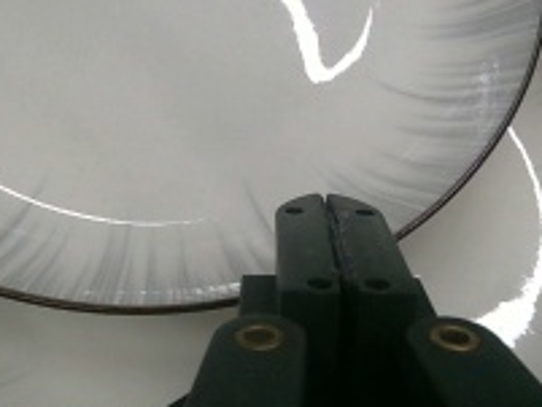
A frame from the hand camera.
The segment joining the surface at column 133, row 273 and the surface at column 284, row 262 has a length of 5.5 cm.
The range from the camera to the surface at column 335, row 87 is 16.6 cm.
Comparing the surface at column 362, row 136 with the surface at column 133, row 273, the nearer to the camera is the surface at column 133, row 273.
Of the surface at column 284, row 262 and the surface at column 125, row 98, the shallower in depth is the surface at column 284, row 262.
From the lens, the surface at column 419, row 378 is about 6.6 cm away.
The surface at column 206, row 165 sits 15.5 cm from the camera.
